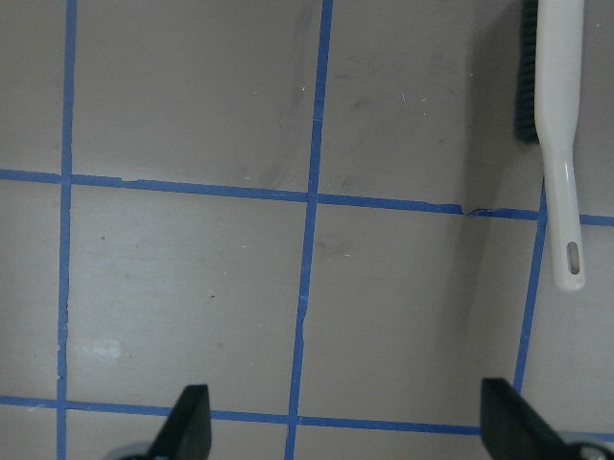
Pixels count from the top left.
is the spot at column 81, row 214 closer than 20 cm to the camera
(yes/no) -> no
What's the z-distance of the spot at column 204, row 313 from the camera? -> 46 cm
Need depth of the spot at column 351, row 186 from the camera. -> 45 cm
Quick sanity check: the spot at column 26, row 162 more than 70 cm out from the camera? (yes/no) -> no
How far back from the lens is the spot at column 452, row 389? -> 48 cm
